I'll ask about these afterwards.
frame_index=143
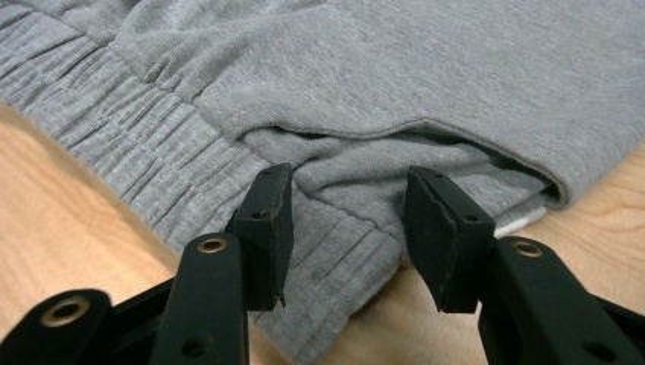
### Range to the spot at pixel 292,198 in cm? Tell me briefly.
About 10.2 cm from the camera.

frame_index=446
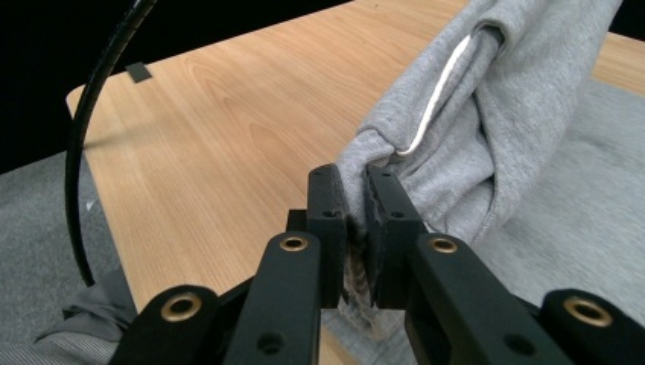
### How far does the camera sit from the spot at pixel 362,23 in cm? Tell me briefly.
Maybe 47.1 cm.

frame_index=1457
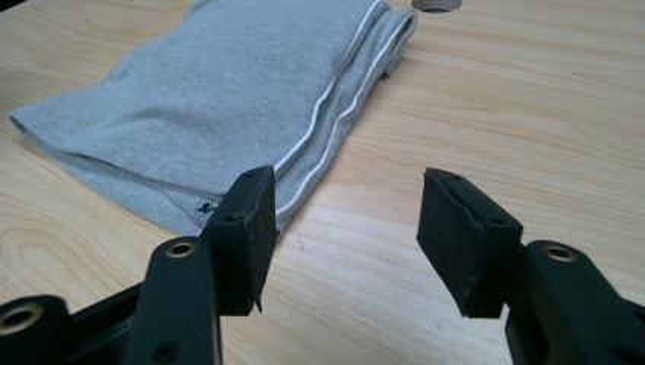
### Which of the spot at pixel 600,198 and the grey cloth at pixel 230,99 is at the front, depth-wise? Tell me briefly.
The spot at pixel 600,198.

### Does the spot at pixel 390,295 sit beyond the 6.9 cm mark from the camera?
yes

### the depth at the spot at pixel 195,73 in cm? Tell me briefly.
24.6 cm or so.

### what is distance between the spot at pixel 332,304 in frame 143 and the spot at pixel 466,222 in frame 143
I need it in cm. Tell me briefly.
Close to 4.0 cm.

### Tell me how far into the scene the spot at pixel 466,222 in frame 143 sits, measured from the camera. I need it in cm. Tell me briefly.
About 7.0 cm from the camera.

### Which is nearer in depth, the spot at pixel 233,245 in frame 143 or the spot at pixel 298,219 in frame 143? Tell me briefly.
The spot at pixel 233,245 in frame 143 is closest.

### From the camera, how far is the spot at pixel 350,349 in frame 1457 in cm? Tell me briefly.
Its depth is about 14.1 cm.

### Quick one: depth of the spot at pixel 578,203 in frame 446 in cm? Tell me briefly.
22.0 cm.

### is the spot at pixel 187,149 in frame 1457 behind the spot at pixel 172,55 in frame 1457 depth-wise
no

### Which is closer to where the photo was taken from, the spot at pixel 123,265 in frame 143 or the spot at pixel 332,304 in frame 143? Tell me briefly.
Going with the spot at pixel 332,304 in frame 143.

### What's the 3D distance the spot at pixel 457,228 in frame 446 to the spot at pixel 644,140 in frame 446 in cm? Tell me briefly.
26.2 cm or so.

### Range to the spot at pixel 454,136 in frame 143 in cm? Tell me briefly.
11.4 cm or so.

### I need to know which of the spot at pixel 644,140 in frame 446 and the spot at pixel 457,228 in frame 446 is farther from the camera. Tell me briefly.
My answer is the spot at pixel 644,140 in frame 446.

